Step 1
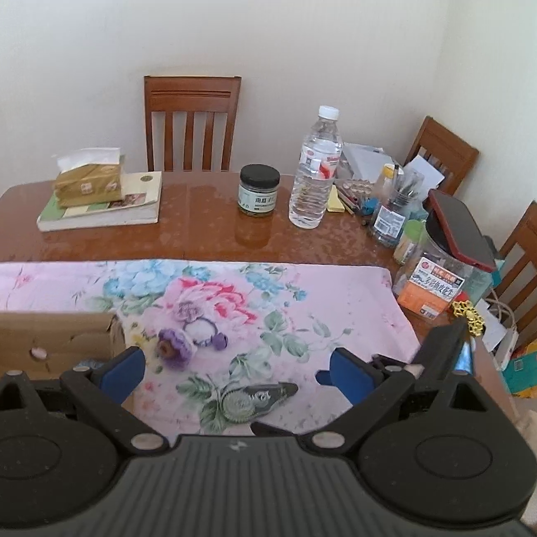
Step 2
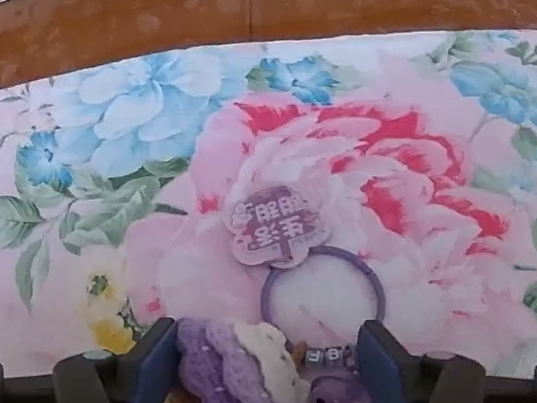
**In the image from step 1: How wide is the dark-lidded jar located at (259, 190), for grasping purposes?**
In reality, the dark-lidded jar located at (259, 190) is 0.069m wide.

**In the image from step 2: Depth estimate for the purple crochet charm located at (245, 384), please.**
The z-distance from the camera to the purple crochet charm located at (245, 384) is 0.136m.

